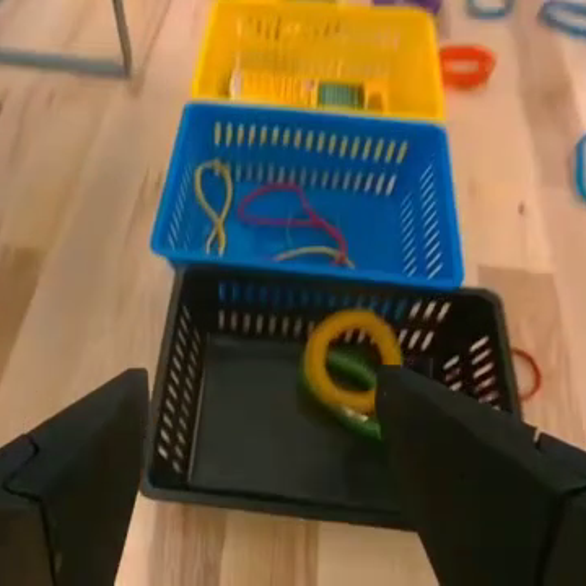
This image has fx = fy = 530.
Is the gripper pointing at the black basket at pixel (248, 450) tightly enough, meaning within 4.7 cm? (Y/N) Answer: N
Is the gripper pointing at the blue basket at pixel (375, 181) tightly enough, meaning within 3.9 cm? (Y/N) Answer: N
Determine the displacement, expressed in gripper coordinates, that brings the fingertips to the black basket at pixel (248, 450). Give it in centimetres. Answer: right: 0.3 cm / down: 10.7 cm / forward: 12.6 cm
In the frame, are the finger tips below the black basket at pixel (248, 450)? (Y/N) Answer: N
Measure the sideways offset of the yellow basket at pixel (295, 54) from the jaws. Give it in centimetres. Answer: right: 4.4 cm
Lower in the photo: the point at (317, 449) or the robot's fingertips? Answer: the point at (317, 449)
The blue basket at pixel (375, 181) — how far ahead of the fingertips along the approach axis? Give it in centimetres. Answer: 24.9 cm
